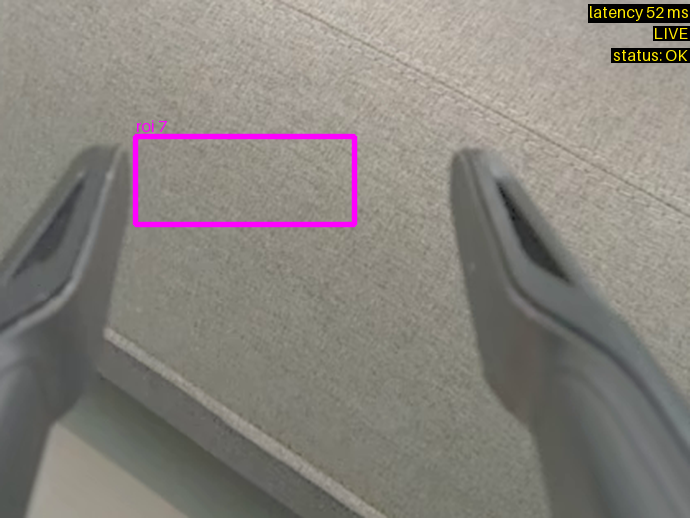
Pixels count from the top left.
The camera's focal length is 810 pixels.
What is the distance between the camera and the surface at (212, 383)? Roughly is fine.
About 0.43 m.
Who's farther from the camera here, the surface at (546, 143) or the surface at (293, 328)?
Looks like the surface at (293, 328).
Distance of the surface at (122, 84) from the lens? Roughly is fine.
It's roughly 0.36 m from the lens.
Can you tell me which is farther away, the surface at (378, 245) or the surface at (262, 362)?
The surface at (262, 362), it's more distant.
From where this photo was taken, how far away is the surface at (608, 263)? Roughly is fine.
Roughly 0.33 m from the viewpoint.
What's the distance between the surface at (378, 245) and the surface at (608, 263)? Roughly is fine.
Roughly 0.09 m.
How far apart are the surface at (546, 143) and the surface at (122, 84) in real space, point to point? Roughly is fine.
Just about 0.19 m.
